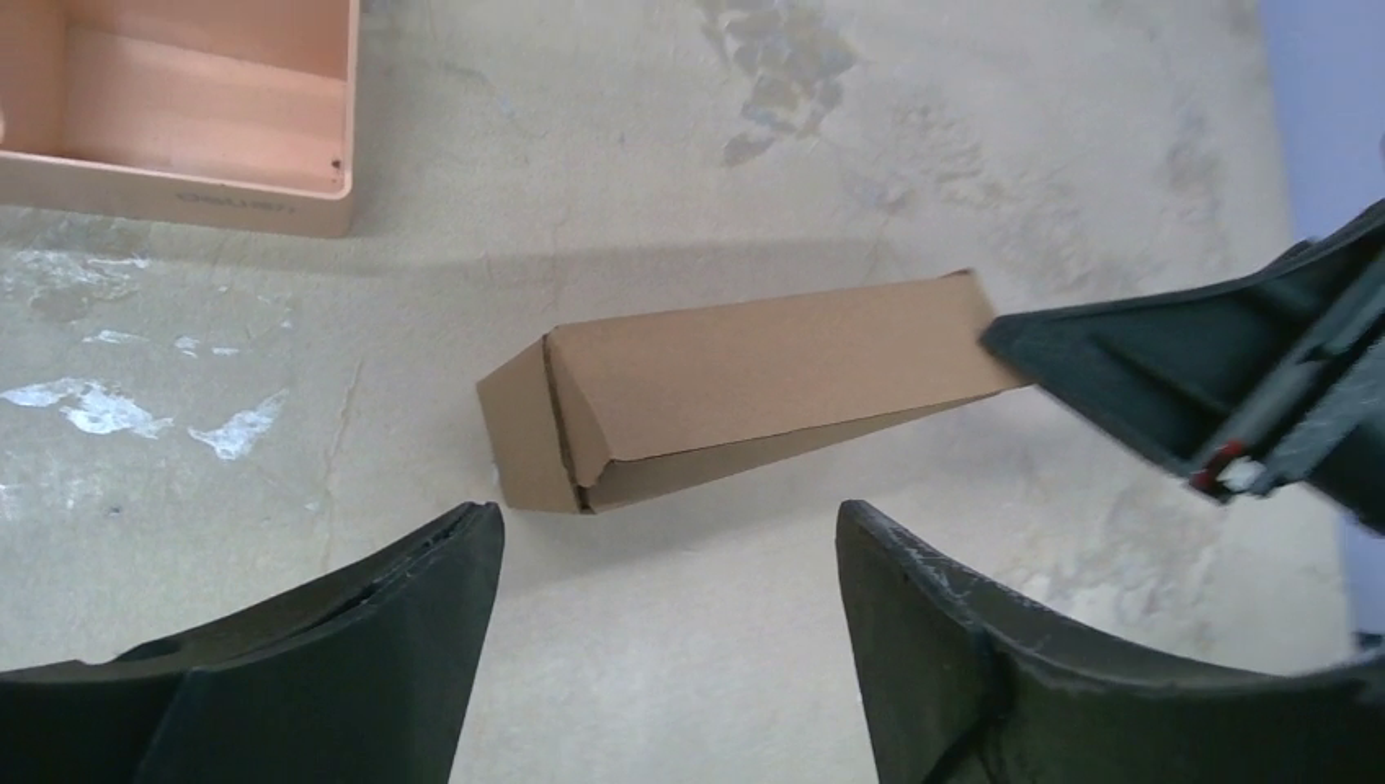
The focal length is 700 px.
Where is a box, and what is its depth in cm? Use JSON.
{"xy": [735, 394], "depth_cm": 20.8}
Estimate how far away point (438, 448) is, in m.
0.264
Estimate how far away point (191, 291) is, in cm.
23.2
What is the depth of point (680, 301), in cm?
31.9
